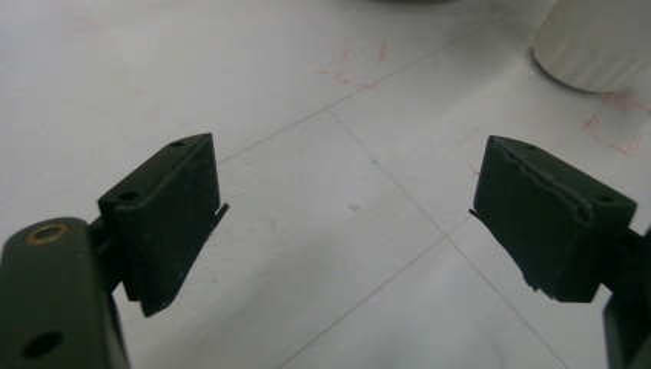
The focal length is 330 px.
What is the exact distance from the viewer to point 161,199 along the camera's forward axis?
0.071 metres

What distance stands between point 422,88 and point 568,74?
0.275ft

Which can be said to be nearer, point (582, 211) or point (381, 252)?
point (582, 211)

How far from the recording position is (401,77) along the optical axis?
20.0 centimetres

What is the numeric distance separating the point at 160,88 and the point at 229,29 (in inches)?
2.46

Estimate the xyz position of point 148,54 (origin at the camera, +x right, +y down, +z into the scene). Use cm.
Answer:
(-10.6, -7.8, 20.0)

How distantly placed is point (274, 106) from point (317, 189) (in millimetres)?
57

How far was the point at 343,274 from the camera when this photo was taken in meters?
0.139

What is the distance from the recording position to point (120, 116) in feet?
0.575

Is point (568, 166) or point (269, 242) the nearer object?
point (568, 166)

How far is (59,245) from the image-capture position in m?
0.061

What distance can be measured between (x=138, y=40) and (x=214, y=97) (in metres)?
0.071

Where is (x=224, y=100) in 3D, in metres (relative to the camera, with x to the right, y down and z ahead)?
(-0.055, -0.046, 0.184)

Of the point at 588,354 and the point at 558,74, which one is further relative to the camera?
the point at 558,74

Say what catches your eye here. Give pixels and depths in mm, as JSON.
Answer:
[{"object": "small white cup", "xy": [599, 42], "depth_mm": 171}]

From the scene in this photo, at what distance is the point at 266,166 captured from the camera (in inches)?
6.45

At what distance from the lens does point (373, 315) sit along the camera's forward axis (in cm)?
13.1

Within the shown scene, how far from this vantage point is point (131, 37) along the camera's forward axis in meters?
0.207
